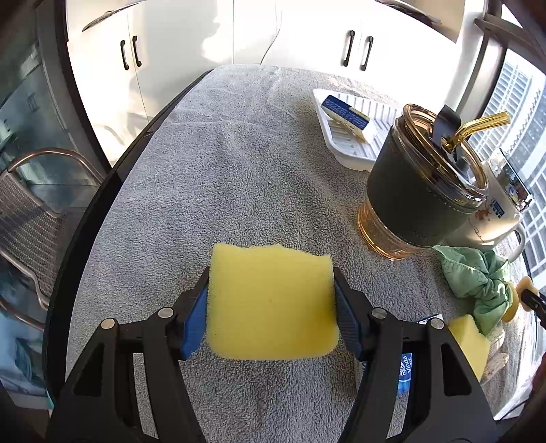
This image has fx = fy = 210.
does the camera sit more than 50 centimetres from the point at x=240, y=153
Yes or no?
no
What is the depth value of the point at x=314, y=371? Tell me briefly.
The distance between the lens and the point at x=314, y=371 is 11.4 centimetres.
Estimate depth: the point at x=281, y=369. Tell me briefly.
In this image, the depth of the point at x=281, y=369 is roughly 11.4 centimetres.
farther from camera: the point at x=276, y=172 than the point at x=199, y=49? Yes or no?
no
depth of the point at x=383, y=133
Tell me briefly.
Relative to the camera, the point at x=383, y=133 sits at a depth of 29.2 centimetres.
